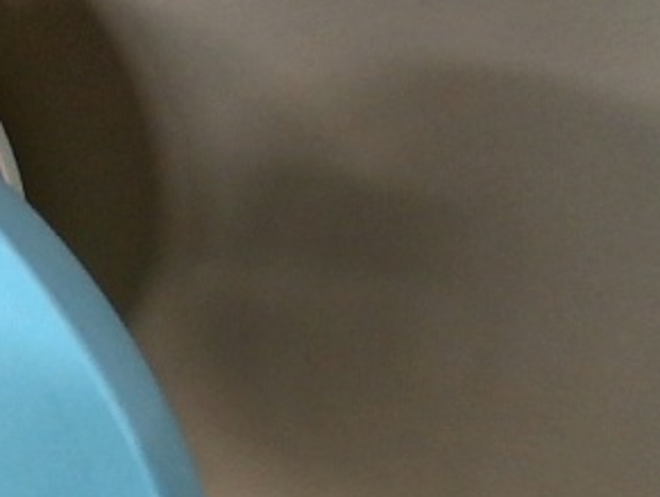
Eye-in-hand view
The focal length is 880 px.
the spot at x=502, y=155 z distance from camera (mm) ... 270
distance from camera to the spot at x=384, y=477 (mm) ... 331
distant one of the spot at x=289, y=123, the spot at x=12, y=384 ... spot at x=289, y=123
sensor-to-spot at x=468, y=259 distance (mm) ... 286
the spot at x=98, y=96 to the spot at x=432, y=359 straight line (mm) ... 150
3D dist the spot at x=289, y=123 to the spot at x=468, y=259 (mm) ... 73
